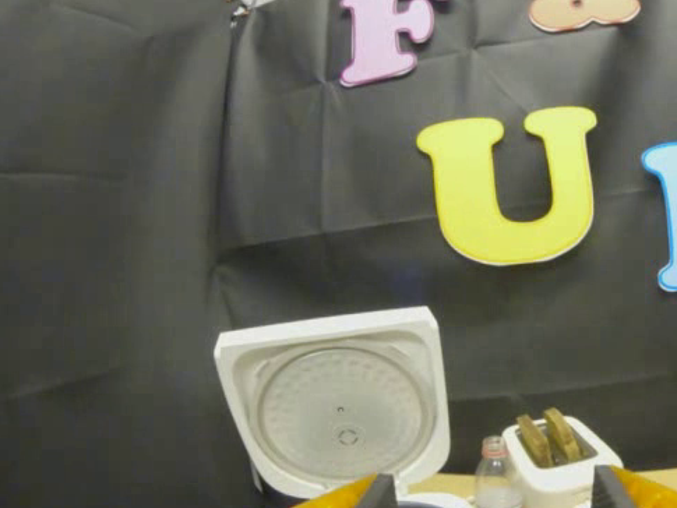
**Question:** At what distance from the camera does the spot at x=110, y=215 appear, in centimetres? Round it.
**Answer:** It's about 85cm away.

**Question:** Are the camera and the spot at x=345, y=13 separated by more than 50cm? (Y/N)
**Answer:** Y

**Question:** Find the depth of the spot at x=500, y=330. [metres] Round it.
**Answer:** 0.81m or so.

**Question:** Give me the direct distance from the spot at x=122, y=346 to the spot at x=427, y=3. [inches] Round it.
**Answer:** Best guess: 43in.

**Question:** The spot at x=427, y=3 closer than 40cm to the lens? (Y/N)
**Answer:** N

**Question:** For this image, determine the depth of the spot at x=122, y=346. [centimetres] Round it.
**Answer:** I'd say 82cm.

